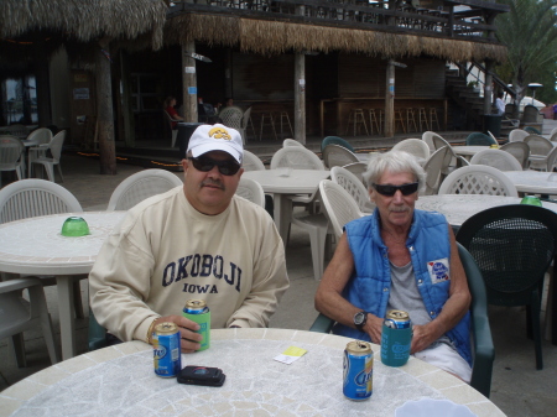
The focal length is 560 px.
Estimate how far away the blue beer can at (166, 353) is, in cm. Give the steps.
Edge pixels: (166, 322), (167, 377)
Physical size parallel to the image plane ≈ 14.6 cm
Size in the image = √((167 − 166)² + (377 − 322)²) = 55 px
Depth = focal length × physical size / size in the image = 560 × 14.6 / 55 = 148.7 cm
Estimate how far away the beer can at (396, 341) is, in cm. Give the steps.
Edge pixels: (399, 309), (393, 366)
Physical size parallel to the image plane ≈ 16.0 cm
Size in the image = √((399 − 393)² + (366 − 309)²) = 57 px
Depth = focal length × physical size / size in the image = 560 × 16.0 / 57 = 157.2 cm
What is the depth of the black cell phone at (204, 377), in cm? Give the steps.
Edge pixels: (177, 374), (225, 379)
Physical size parallel to the image plane ≈ 12.6 cm
Size in the image = √((225 − 177)² + (379 − 374)²) = 48 px
Depth = focal length × physical size / size in the image = 560 × 12.6 / 48 = 147.0 cm
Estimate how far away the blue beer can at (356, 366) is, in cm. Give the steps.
Edge pixels: (358, 340), (356, 400)
Physical size parallel to the image plane ≈ 14.8 cm
Size in the image = √((358 − 356)² + (400 − 340)²) = 60 px
Depth = focal length × physical size / size in the image = 560 × 14.8 / 60 = 138.1 cm
